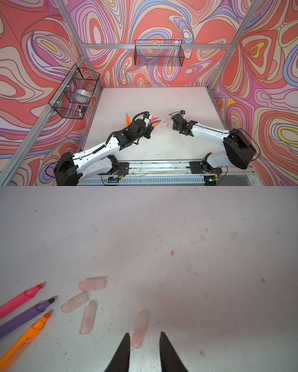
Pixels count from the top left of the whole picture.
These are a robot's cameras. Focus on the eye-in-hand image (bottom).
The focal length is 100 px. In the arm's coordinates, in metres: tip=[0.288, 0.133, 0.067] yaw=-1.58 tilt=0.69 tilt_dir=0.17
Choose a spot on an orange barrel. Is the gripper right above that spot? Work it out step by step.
Orange barrel: pixel (19, 345)
Going straight down, the gripper lands at: (147, 324)
Offset right in the image ~ -0.190 m
Offset up in the image ~ -0.029 m
Image right, in the arm's axes = (cos(yaw), sin(yaw)) = (cos(-1.58), sin(-1.58)) = (-0.009, -1.000)
Image up, in the arm's axes = (-sin(yaw), cos(yaw)) = (1.000, -0.009)
Move = offset right * image right + offset up * image up = -0.190 * (-0.009, -1.000) + (-0.029) * (1.000, -0.009) = (-0.027, 0.190) m
Target = tip + move = (0.288, 0.133) + (-0.027, 0.190) = (0.261, 0.323) m
Length of the move = sqrt((-0.027)**2 + 0.190**2) = 0.192 m
Lined up (within 0.02 m)? 0.192 >= 0.02, so no
